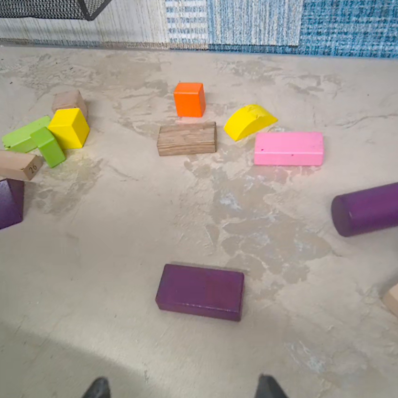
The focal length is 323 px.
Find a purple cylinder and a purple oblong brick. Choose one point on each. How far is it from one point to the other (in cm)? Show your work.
Purple cylinder: pixel (380, 206), depth ≈ 22.9 cm
Purple oblong brick: pixel (199, 291), depth ≈ 22.6 cm
Difference across the image ≈ 14.0 cm
Depth difference = 22.9 − 22.6 = 0.3 cm
Distance = √(difference across the image² + depth difference²) = √(14.0² + 0.3²) = 14.0 cm
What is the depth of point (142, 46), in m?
0.523
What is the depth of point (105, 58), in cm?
50.0
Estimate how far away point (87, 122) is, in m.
0.401
